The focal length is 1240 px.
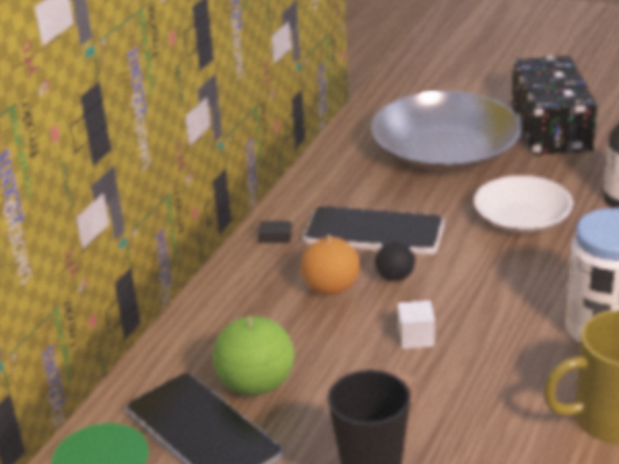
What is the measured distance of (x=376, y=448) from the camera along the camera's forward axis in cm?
100.2

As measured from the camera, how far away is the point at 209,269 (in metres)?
1.346

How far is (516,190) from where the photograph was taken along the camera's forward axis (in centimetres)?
142.4

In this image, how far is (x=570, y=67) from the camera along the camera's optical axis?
1.562 metres

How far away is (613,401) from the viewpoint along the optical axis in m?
1.059

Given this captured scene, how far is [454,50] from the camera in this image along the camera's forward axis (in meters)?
1.766

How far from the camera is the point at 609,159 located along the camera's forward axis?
4.531 ft

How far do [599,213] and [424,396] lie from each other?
0.242m

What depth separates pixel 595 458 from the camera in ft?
3.515

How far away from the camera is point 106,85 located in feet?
4.816

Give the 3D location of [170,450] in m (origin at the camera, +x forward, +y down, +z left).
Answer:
(1.105, 0.194, 0.124)

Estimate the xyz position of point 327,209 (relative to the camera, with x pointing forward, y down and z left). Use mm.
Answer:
(1419, -26, -20)

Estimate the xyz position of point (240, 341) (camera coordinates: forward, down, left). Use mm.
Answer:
(1132, 100, 63)
